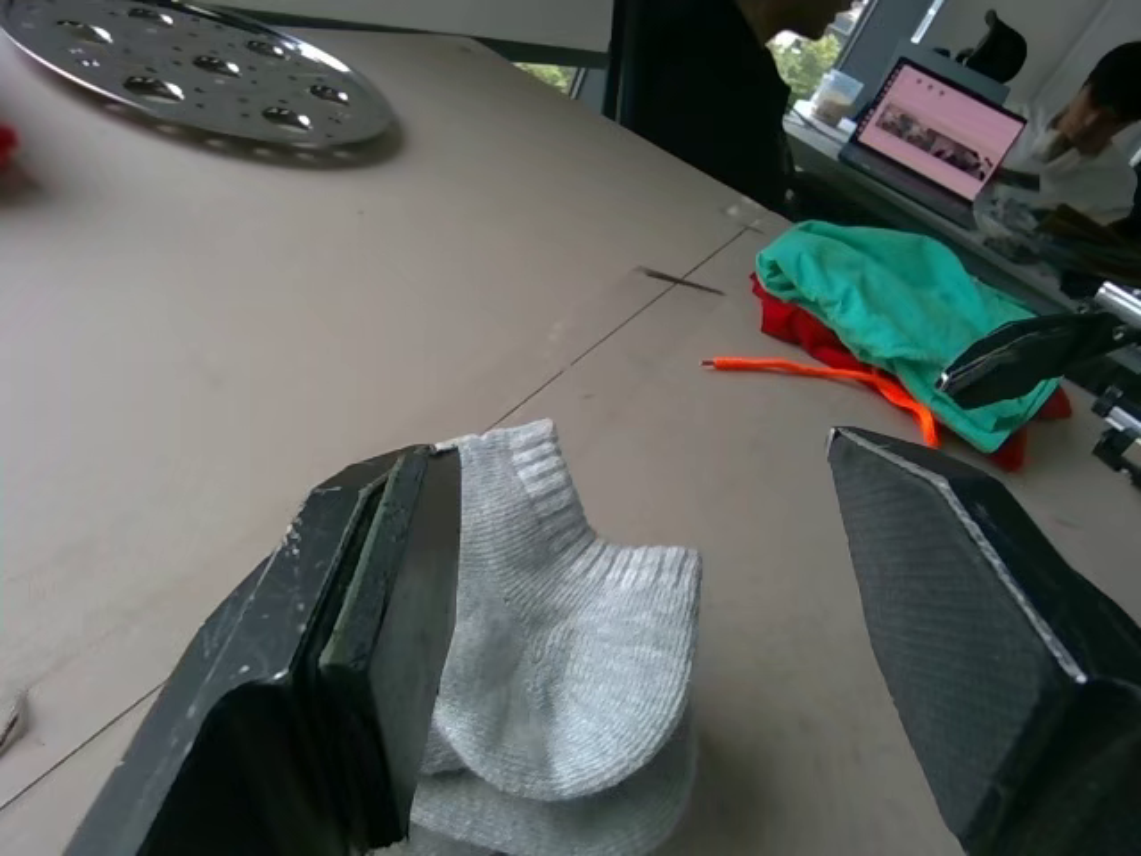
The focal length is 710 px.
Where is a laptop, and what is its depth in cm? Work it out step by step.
Pixel: (933, 141)
Opposite edges: (871, 106), (993, 173)
Size in pixels = sqrt((993 - 871)^2 + (173 - 106)^2) = 139 px
True size: about 25.7 cm
Distance = focal length * true size / size in pixels = 710 * 25.7 / 139 = 131.3 cm
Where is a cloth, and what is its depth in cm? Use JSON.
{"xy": [894, 293], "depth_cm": 41.6}
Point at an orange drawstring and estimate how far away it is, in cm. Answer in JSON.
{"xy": [726, 364], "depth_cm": 35.8}
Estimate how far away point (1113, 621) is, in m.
0.061
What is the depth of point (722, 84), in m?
0.898
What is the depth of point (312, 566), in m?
0.065
